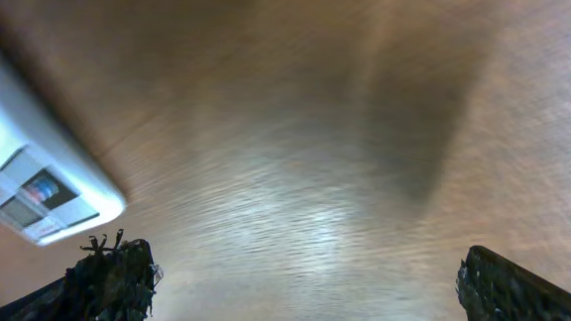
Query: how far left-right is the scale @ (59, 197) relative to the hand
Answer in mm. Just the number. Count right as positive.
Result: -161
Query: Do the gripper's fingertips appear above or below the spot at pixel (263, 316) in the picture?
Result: above
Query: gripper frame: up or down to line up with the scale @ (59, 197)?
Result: down
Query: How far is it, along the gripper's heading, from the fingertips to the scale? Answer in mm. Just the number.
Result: 97
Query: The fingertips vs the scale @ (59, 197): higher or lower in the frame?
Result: lower
